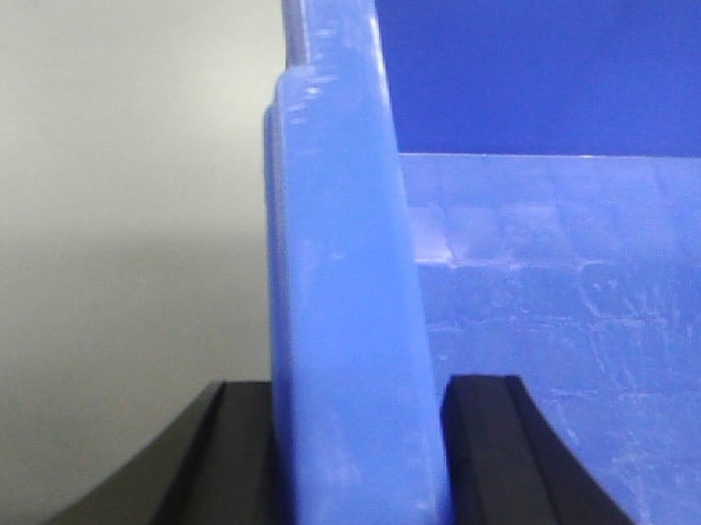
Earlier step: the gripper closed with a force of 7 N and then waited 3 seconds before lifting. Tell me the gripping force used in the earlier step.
The gripper closed with a force of 7 N.

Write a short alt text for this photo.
Close-up of black gripper fingers at a shiny blue object

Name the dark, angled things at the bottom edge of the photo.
Gripper fingers

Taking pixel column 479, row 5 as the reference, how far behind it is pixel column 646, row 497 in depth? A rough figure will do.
Depth difference is 5cm.

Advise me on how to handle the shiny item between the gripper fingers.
Grip it gently and evenly so its smooth surface doesn't slip or get scratched.

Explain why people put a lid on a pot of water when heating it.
A lid traps heat and steam, so the water boils faster and uses less energy.

